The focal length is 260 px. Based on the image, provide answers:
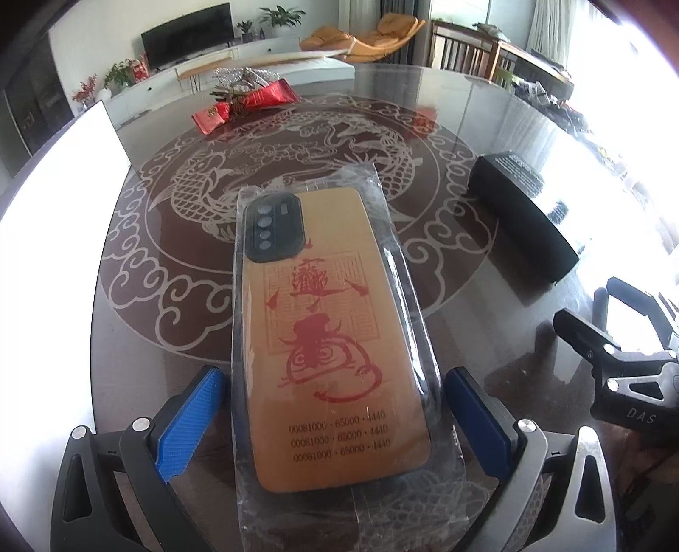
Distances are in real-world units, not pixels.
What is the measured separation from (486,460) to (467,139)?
11.52 inches

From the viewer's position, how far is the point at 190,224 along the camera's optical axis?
15.6cm

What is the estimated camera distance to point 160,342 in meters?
0.118

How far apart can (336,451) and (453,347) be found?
0.244 feet

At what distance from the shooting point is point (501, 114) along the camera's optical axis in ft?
0.961

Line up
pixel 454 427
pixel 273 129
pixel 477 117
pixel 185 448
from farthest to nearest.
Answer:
pixel 477 117
pixel 273 129
pixel 454 427
pixel 185 448

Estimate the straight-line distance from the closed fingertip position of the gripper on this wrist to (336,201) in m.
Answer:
0.090

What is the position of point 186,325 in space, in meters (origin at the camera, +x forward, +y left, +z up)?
(0.123, 0.077, -0.016)

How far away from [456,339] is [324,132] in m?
0.208

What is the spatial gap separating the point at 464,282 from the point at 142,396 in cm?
18.9

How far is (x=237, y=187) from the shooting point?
173 mm

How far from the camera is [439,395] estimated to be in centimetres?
10.2

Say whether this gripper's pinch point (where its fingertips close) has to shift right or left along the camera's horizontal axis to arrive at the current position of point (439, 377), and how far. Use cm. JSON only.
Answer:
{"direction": "right", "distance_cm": 4.8}

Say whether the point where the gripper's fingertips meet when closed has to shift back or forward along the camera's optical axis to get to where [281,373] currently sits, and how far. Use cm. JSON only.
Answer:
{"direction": "back", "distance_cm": 3.2}

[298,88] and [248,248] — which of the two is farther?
[298,88]

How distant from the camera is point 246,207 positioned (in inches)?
5.74

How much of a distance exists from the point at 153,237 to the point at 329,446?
0.173 metres

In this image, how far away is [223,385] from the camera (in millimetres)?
108

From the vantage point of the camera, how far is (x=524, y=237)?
14.4 centimetres

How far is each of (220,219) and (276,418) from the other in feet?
0.425

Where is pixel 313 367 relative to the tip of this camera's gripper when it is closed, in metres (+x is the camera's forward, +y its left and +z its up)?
(-0.031, 0.007, 0.007)

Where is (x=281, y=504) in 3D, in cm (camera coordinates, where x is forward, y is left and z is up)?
(8.1, 2.1, -8.6)

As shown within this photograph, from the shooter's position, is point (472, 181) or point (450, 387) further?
point (472, 181)

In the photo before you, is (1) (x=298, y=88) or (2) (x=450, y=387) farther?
(1) (x=298, y=88)

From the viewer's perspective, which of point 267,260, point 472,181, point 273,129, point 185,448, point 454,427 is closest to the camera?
point 185,448

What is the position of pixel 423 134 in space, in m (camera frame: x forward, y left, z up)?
(0.218, -0.092, 0.163)

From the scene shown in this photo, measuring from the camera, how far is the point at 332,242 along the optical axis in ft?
0.424
